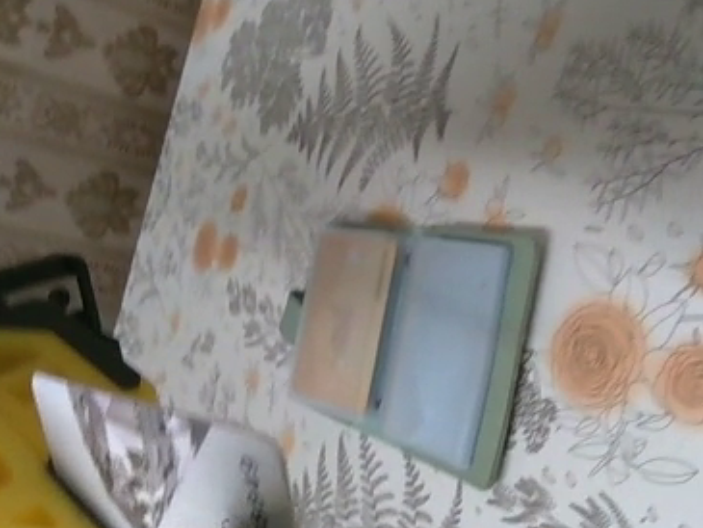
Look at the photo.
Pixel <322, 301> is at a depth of 15.5 in.
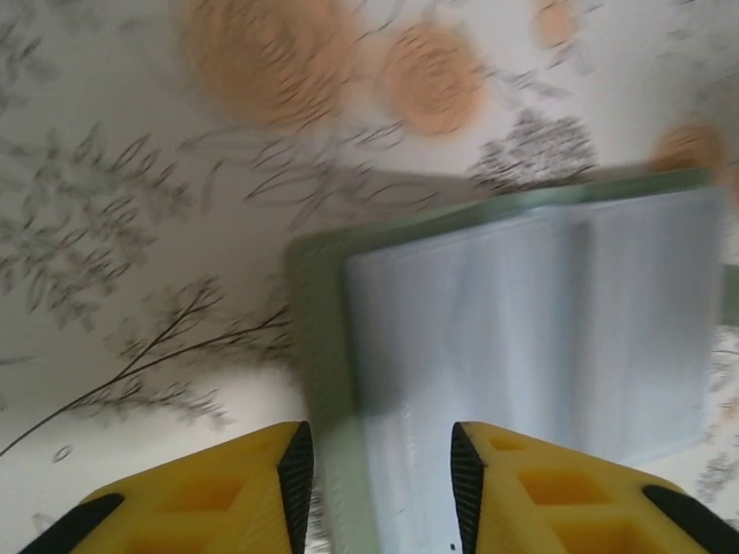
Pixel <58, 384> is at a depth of 3.8 in.
